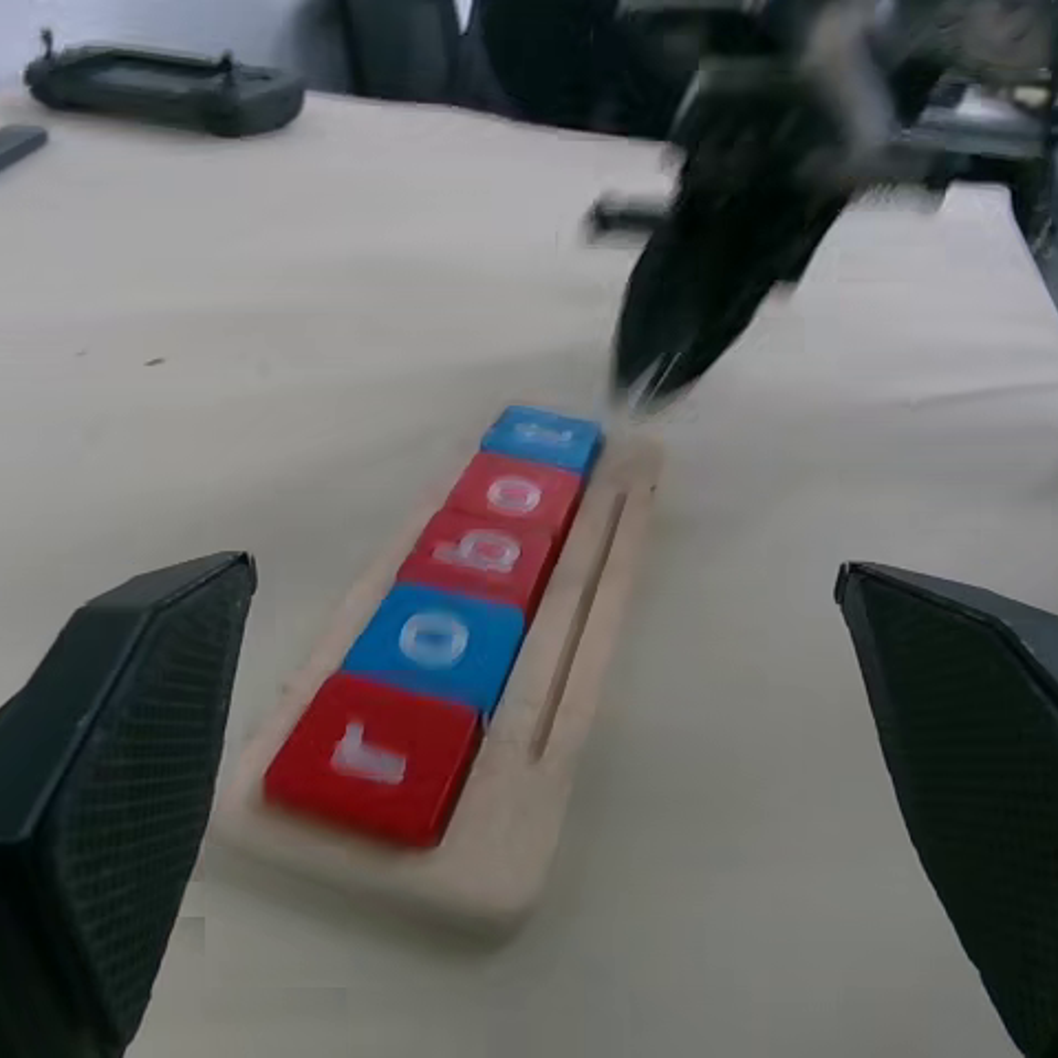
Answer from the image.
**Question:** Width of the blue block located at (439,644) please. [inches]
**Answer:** 1.2 in

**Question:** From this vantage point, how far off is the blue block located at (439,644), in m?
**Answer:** 0.179 m

